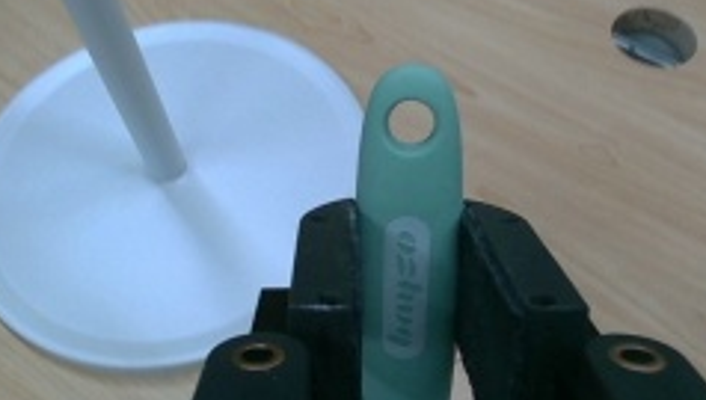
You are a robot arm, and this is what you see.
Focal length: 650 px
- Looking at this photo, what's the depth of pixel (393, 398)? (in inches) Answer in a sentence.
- Pixel (393, 398) is at a depth of 4.6 in.
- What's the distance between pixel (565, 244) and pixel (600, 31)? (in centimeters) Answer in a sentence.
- As the crow flies, pixel (565, 244) to pixel (600, 31) is 15.1 cm.
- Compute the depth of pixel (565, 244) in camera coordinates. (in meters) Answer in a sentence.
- Pixel (565, 244) appears at a camera distance of 0.311 m.
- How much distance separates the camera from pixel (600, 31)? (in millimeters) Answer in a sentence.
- The camera is separated from pixel (600, 31) by 386 mm.
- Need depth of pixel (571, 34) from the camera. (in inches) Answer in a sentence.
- Along the camera's viewing axis, pixel (571, 34) is 15.2 in out.
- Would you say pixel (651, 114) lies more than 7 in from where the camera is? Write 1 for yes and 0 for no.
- 1
